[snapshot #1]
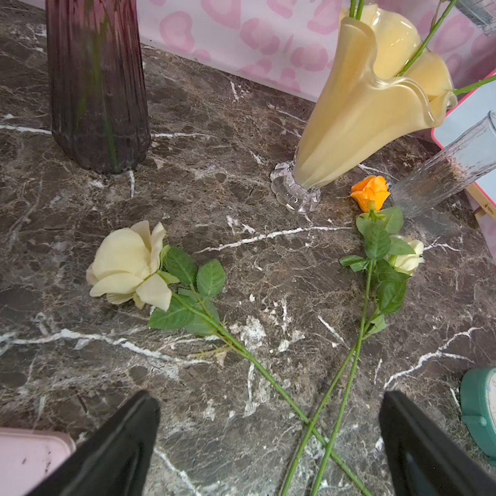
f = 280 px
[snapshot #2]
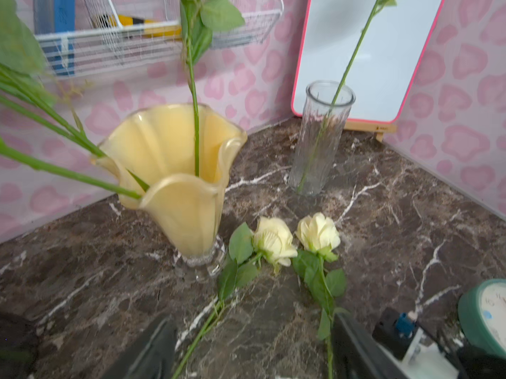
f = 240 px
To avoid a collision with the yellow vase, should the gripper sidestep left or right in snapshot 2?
Right
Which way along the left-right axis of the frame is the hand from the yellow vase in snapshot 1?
Left
